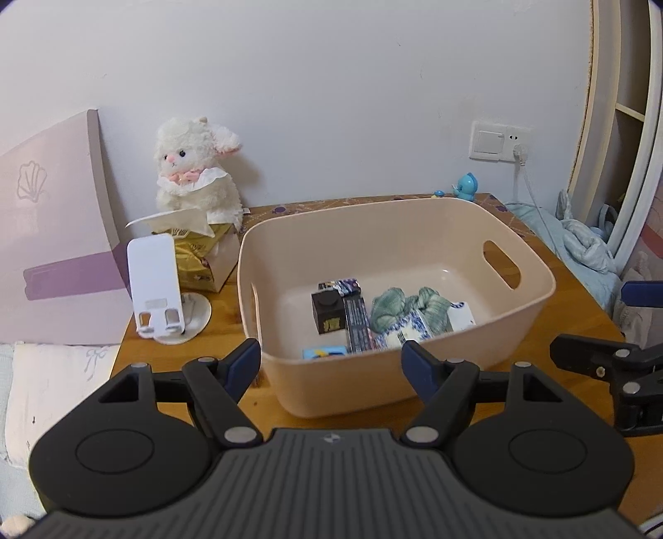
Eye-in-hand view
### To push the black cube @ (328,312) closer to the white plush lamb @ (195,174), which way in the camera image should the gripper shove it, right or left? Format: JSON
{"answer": "left"}

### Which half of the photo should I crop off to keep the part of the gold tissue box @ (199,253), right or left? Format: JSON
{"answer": "right"}

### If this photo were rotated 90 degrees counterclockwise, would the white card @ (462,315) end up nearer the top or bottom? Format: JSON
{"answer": "top"}

